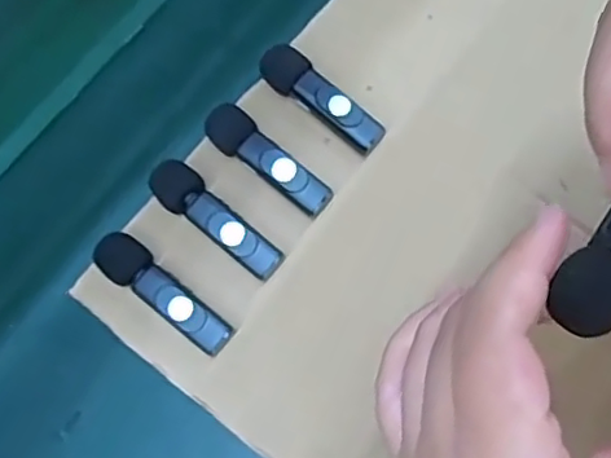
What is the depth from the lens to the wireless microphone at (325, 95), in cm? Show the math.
Opposite edges: (266, 52), (375, 146)
Physical span across the view ~ 6.6 cm
Apparent span = sqrt((375 - 266)**2 + (146 - 52)**2) = 144 px
Focal length ~ 730 px
Distance = focal length * physical span / apparent span = 730 * 6.6 / 144 = 33.5 cm
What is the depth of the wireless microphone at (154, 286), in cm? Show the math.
Opposite edges: (99, 240), (225, 344)
Physical span across the view ~ 7.0 cm
Apparent span = sqrt((225 - 99)**2 + (344 - 240)**2) = 163 px
Distance = focal length * physical span / apparent span = 730 * 7.0 / 163 = 31.3 cm
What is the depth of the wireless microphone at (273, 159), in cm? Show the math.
Opposite edges: (211, 112), (321, 211)
Physical span across the view ~ 6.7 cm
Apparent span = sqrt((321 - 211)**2 + (211 - 112)**2) = 148 px
Distance = focal length * physical span / apparent span = 730 * 6.7 / 148 = 33.0 cm
